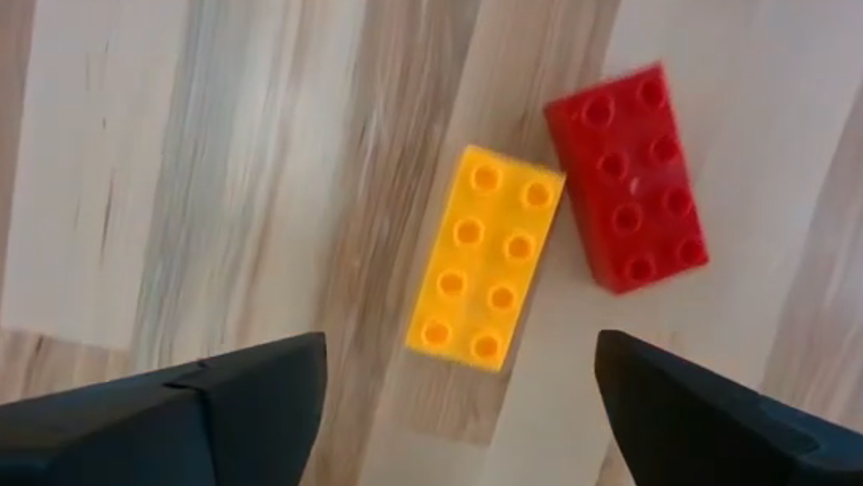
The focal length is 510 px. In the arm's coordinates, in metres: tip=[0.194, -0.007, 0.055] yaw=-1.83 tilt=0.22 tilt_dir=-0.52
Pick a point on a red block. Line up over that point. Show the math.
Red block: at (612, 128)
Going straight down, the gripper lands at: (442, 310)
Gap right in the image ~ 0.050 m
Gap up in the image ~ 0.054 m
Image right, in the arm's axes = (cos(yaw), sin(yaw)) = (cos(-1.83), sin(-1.83)) = (-0.256, -0.967)
Image up, in the arm's axes = (-sin(yaw), cos(yaw)) = (0.967, -0.256)
Move = gap right * image right + gap up * image up = 0.050 * (-0.256, -0.967) + 0.054 * (0.967, -0.256) = (0.039, -0.062) m
New position = tip + move = (0.194, -0.007) + (0.039, -0.062) = (0.233, -0.069) m
Distance to move = sqrt(0.039**2 + (-0.062)**2) = 0.073 m
Lined up already (within 0.02 m)? 0.073 >= 0.02, so no
